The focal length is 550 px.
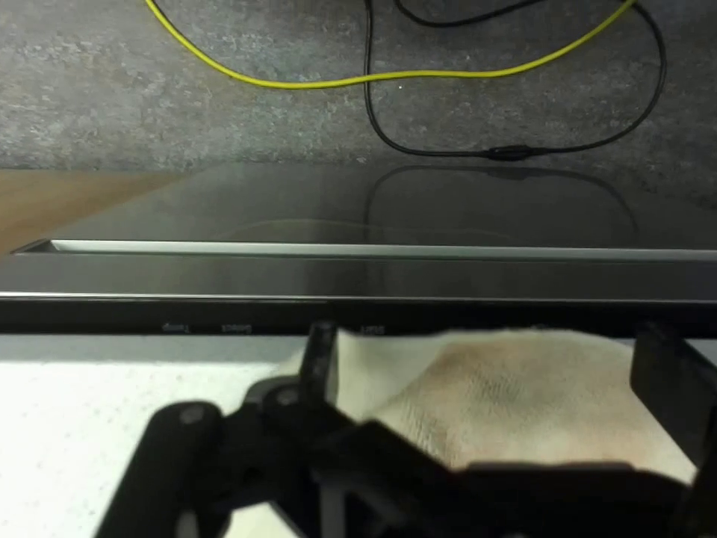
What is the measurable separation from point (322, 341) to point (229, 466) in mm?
41

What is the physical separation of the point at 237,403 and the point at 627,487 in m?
0.163

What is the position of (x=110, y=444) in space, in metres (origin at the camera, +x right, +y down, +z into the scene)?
(-0.102, 0.072, 0.229)

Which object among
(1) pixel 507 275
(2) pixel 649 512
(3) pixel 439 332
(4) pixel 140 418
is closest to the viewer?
(2) pixel 649 512

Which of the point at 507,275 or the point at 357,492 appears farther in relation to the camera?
the point at 507,275

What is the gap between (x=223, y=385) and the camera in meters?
0.220

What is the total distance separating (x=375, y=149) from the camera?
1038 millimetres

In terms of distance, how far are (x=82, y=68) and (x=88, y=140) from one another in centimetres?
13.0

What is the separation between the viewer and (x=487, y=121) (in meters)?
1.003

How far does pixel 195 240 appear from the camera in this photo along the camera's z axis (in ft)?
1.229

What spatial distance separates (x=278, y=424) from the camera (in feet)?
0.354

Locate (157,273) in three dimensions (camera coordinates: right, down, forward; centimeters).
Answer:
(-11.1, 0.3, 30.8)

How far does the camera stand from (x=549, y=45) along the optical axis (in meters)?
0.964

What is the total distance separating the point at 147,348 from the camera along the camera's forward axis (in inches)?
9.08

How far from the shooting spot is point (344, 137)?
1.034 meters

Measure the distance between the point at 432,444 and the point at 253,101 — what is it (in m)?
0.914

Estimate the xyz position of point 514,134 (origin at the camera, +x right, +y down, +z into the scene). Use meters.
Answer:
(0.289, -0.249, 1.008)

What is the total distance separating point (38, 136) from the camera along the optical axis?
106.5 cm

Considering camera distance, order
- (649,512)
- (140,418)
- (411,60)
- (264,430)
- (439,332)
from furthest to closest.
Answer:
(411,60), (439,332), (140,418), (264,430), (649,512)

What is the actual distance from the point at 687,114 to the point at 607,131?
0.481ft

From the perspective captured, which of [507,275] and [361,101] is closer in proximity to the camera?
[507,275]

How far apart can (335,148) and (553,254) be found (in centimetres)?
73.7

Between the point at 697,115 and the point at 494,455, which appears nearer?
the point at 494,455
